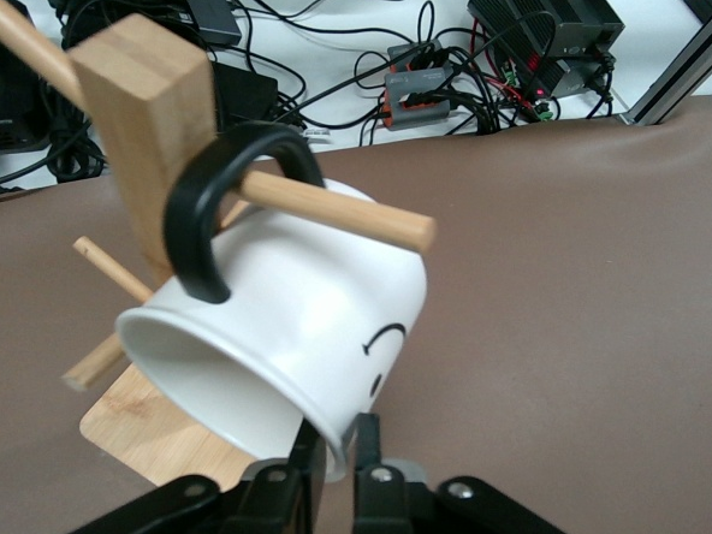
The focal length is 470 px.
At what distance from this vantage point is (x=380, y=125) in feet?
2.121

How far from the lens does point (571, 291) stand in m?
0.546

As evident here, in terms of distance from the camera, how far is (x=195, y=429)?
0.389 metres

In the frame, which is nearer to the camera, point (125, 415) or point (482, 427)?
point (125, 415)

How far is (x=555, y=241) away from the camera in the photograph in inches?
22.88

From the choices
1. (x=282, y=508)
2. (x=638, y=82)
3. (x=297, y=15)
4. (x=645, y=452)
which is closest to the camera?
(x=282, y=508)

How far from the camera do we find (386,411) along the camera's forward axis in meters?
0.433

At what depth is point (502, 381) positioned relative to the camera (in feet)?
1.540

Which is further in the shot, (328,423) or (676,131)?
(676,131)

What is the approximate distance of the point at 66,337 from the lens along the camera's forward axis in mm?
415

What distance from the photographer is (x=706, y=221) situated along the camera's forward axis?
655 millimetres

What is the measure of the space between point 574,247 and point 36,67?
577 mm

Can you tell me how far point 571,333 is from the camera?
51.5 centimetres

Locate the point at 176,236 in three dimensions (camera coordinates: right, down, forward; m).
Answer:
(-0.048, -0.008, 0.127)

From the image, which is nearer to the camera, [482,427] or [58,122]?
[482,427]

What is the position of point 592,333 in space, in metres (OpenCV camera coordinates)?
(0.270, 0.076, 0.520)

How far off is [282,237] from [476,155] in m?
0.529

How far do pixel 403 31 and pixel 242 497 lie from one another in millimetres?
797

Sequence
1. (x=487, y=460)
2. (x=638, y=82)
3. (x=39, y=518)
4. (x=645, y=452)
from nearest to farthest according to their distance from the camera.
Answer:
(x=39, y=518) < (x=487, y=460) < (x=645, y=452) < (x=638, y=82)

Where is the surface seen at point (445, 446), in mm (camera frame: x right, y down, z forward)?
(83, 167, 425)

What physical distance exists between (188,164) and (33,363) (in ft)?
1.198

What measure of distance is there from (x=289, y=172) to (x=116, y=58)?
0.196 ft

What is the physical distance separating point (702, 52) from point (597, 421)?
1.752ft
